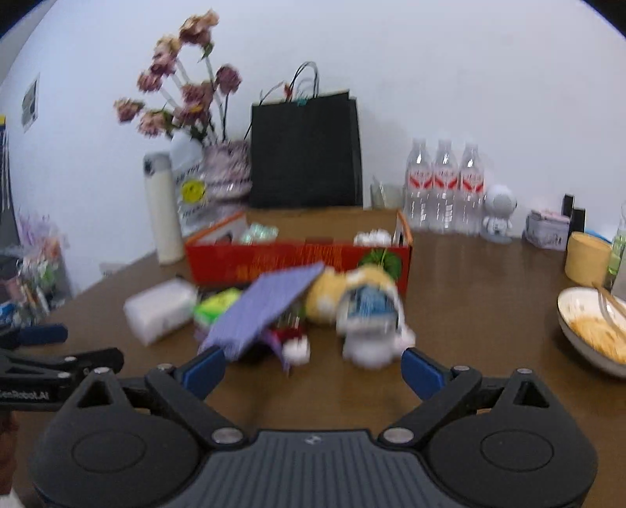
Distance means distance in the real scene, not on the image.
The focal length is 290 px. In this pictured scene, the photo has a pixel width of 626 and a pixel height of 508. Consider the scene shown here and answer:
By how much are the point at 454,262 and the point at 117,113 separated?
887 millimetres

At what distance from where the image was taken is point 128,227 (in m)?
1.011

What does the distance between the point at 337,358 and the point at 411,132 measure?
58.9 centimetres

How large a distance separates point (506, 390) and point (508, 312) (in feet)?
1.032

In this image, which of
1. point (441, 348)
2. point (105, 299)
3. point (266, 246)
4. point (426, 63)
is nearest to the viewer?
point (441, 348)

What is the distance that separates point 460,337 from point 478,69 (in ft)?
2.138

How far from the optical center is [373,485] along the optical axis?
4.2cm

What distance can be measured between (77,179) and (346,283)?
1.478m

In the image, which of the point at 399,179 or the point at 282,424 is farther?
the point at 399,179

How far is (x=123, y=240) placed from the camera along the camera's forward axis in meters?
1.052

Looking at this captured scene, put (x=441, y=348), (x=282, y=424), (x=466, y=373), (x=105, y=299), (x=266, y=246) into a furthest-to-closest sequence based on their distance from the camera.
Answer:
1. (x=105, y=299)
2. (x=266, y=246)
3. (x=441, y=348)
4. (x=282, y=424)
5. (x=466, y=373)

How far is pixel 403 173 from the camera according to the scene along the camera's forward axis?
662 millimetres

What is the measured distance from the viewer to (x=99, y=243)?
1.119 metres

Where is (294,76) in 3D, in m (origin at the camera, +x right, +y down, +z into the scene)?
(-0.050, -0.520, 0.601)

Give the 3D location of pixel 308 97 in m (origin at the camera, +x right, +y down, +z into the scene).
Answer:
(-0.013, -0.414, 0.561)

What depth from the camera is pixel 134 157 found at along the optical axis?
863 mm

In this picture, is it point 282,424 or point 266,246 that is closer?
point 282,424

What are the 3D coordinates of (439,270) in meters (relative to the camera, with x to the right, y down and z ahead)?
(0.207, -0.019, 0.451)

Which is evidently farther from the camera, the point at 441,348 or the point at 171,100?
the point at 171,100

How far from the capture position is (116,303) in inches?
15.75

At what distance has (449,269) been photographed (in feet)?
1.486

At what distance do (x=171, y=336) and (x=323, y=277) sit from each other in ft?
0.639

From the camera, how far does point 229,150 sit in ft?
2.112
